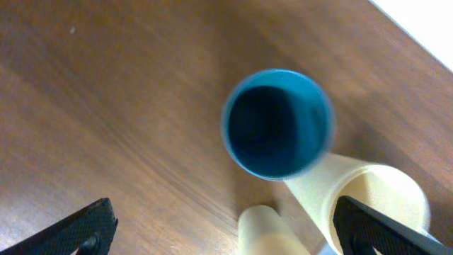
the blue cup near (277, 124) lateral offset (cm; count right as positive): +7.1
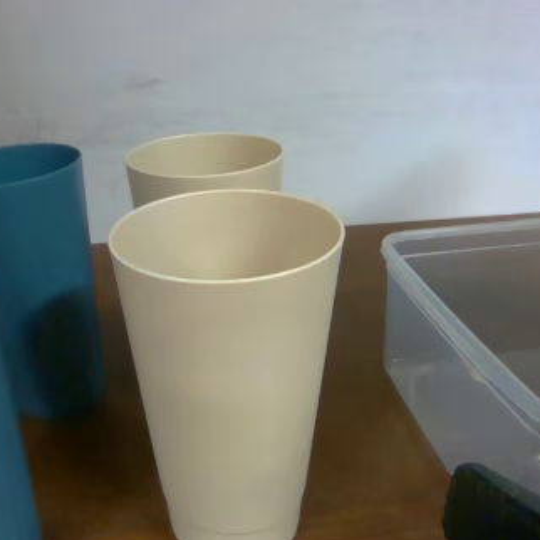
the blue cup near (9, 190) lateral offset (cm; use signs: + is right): -9.4
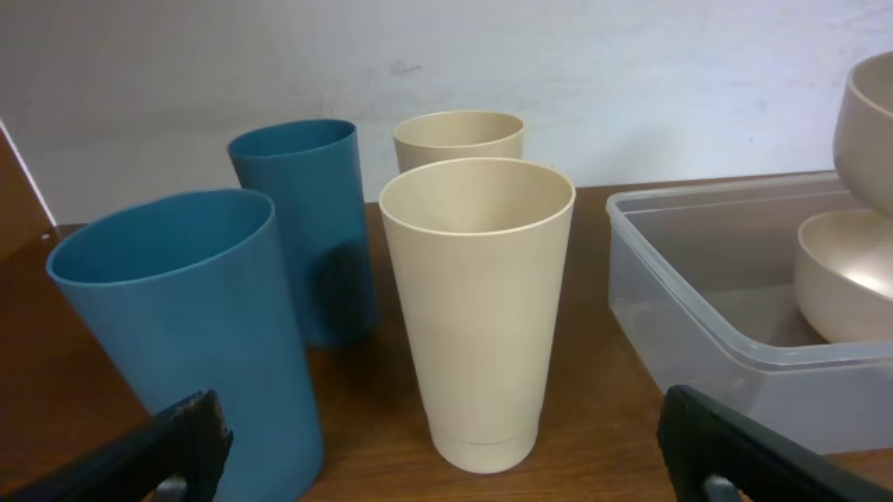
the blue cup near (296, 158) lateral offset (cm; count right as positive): -9.4
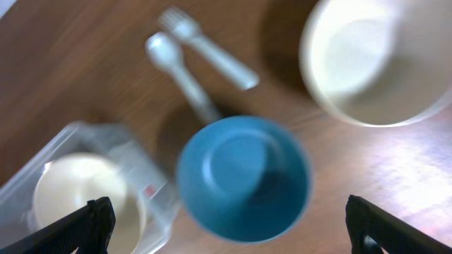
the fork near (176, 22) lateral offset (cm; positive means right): -6.9
